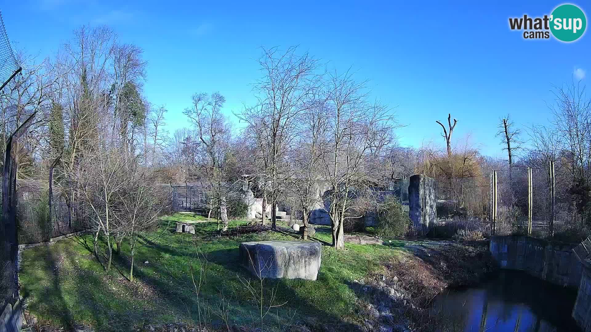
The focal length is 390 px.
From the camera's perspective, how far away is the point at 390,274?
38.0 feet

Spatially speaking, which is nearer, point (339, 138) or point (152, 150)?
point (339, 138)

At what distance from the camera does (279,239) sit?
12859 mm

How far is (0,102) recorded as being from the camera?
18.4 ft

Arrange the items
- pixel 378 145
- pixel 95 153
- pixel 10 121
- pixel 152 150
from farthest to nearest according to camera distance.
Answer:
pixel 152 150
pixel 95 153
pixel 378 145
pixel 10 121

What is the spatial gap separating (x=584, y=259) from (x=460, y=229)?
8169 millimetres

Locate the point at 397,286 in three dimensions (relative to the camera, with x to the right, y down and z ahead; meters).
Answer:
(2.84, 3.36, 10.97)

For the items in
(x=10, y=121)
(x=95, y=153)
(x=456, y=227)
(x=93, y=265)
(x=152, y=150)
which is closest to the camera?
(x=10, y=121)

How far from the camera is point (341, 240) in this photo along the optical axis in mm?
12984

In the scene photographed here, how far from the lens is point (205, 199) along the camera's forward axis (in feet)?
67.1

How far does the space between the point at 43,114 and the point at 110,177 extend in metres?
9.19

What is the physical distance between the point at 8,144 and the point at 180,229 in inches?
390

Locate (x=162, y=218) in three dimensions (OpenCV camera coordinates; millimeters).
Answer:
(-6156, 2421, 18188)

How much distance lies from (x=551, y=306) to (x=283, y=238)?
795 centimetres

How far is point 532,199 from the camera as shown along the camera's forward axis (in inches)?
630

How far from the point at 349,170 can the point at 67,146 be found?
13.5 metres

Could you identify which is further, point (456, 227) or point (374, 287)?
point (456, 227)

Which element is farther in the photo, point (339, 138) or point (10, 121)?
point (339, 138)

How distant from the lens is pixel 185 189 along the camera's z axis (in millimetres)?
28891

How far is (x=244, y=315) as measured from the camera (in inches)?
305

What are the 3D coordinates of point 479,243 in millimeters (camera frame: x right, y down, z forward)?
(7317, 3109, 15711)

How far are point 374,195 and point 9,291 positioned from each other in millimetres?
10170

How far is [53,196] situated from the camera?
12.9m
